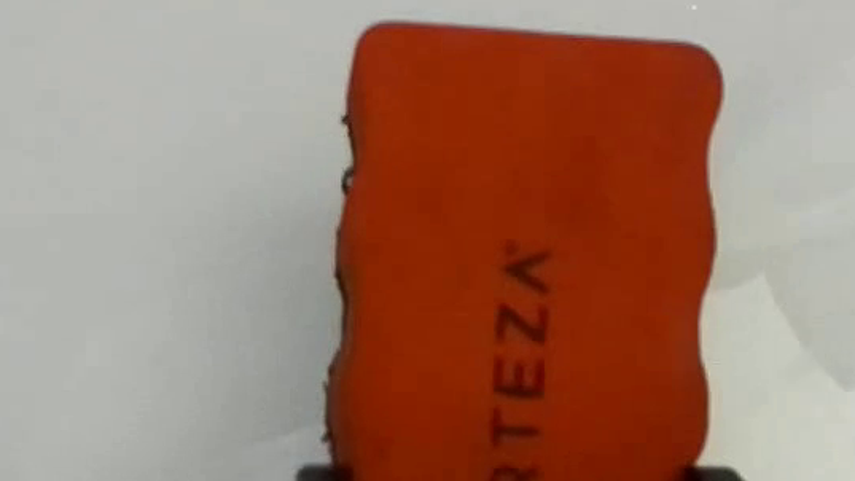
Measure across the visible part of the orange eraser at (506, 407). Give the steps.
Actual size ≈ 5.3 cm
Opposite edges: (328, 401), (705, 414)
Size in pixels = √((705 − 328)² + (414 − 401)²) = 377 px
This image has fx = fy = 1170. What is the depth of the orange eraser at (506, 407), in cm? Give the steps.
Distance from the camera = focal length × actual size ÷ size in pixels = 1170 × 5.3 ÷ 377 = 16.4 cm
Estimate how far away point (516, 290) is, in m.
0.165
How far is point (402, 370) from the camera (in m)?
0.163
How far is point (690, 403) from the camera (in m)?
0.165
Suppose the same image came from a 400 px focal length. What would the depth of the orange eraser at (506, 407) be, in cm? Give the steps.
Distance from the camera = focal length × actual size ÷ size in pixels = 400 × 5.3 ÷ 377 = 5.6 cm
